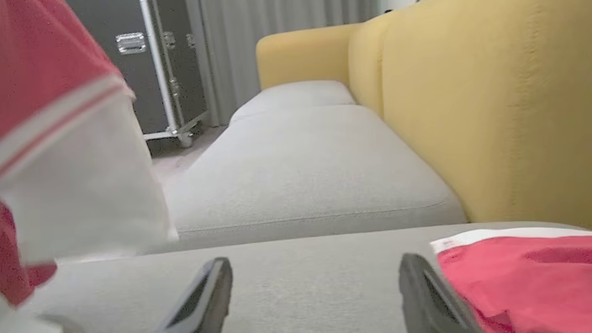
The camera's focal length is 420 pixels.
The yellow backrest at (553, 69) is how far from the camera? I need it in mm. roughly 542 millimetres
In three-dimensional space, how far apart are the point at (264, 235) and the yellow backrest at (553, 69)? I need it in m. roughly 0.456 metres
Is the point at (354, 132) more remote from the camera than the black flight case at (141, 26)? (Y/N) N
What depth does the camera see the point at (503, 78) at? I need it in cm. roughly 59.0 centimetres
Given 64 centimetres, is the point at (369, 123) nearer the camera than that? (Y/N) N
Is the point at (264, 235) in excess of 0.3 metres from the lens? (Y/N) Y
